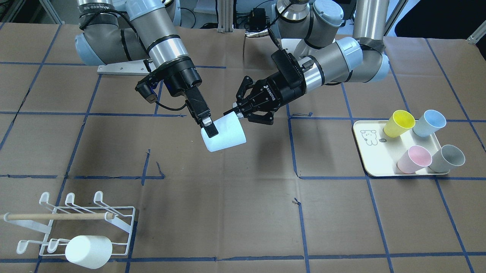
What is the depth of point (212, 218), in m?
0.792
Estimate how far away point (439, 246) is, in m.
0.779
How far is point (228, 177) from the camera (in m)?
0.858
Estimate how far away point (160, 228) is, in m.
0.767
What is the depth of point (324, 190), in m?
0.847
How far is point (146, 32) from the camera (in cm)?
53.3
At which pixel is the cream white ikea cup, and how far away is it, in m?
(90, 251), 0.589 m
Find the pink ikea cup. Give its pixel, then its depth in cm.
(417, 157), 87.7 cm
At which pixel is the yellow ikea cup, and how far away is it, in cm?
(400, 121), 94.4 cm
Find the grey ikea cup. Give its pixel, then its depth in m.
(448, 157), 0.880 m
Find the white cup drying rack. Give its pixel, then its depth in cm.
(68, 220), 76.7 cm
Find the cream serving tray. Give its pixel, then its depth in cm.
(381, 153), 92.3 cm
